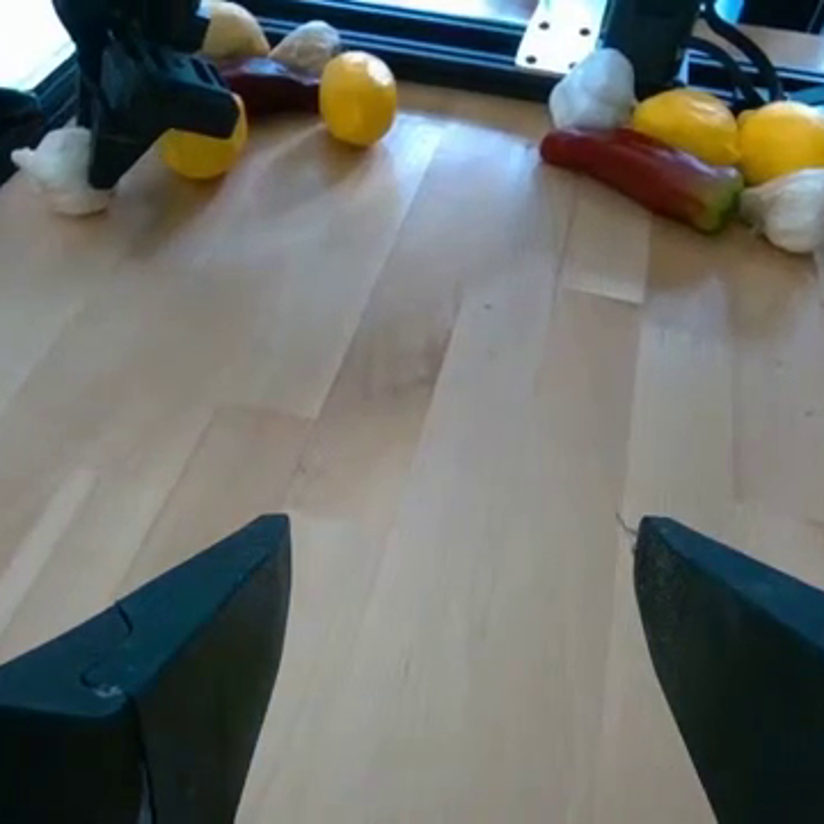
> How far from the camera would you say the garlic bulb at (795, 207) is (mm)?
Maybe 405 mm.
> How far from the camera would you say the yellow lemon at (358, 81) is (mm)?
Maybe 453 mm.
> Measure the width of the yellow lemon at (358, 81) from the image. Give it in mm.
roughly 49 mm
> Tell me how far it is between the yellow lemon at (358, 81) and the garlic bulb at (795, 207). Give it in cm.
Roughly 26.4 cm.
